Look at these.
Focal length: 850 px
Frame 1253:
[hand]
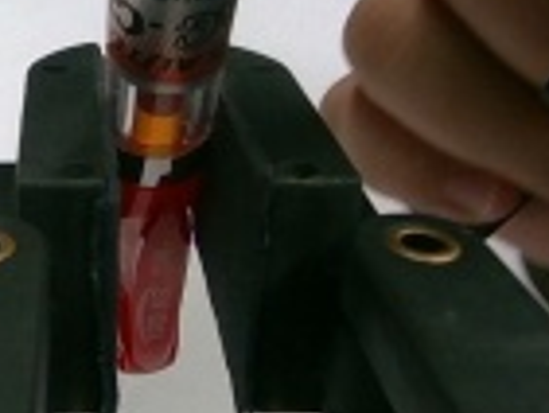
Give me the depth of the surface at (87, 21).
About 36.1 cm.

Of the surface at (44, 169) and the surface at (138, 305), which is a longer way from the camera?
The surface at (138, 305).

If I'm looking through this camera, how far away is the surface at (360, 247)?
About 8.0 cm.

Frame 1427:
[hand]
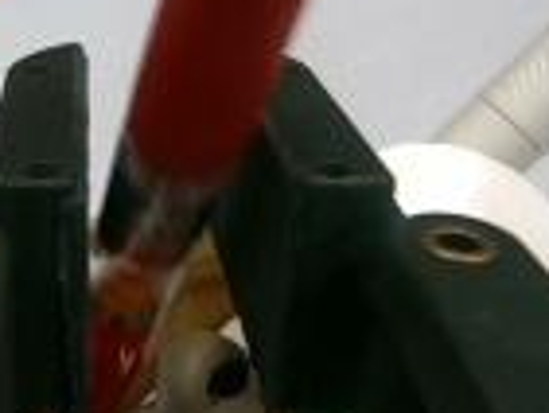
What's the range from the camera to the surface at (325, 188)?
About 7.8 cm.

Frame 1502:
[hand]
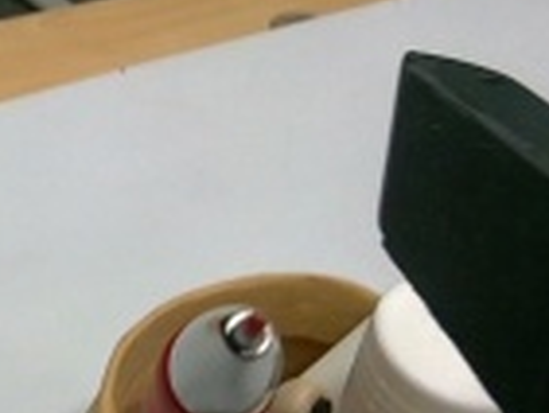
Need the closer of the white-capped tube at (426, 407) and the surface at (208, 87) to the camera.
The white-capped tube at (426, 407).

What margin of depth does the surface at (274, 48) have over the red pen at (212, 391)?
About 30.5 cm.

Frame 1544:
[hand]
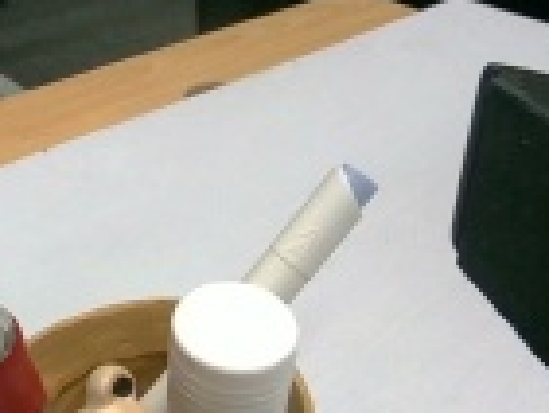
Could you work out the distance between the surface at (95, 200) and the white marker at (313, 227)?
About 21.2 cm.

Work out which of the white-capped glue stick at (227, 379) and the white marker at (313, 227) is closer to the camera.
The white-capped glue stick.

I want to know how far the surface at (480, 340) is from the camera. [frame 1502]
About 9.8 cm.

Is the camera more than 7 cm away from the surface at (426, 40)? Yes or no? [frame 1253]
Yes.

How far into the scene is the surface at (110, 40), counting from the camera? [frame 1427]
About 29.6 cm.

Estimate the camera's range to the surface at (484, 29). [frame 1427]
About 32.2 cm.

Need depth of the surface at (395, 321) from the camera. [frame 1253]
About 7.2 cm.

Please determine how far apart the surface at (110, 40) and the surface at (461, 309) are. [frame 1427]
About 24.7 cm.

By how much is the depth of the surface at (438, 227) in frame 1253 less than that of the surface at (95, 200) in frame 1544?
31.5 cm.

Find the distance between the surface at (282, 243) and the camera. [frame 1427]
About 8.1 cm.

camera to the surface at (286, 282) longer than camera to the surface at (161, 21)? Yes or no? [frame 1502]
No.

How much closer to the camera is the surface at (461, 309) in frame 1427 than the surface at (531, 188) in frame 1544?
3.9 cm.

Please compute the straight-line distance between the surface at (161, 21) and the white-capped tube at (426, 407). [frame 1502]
About 37.5 cm.

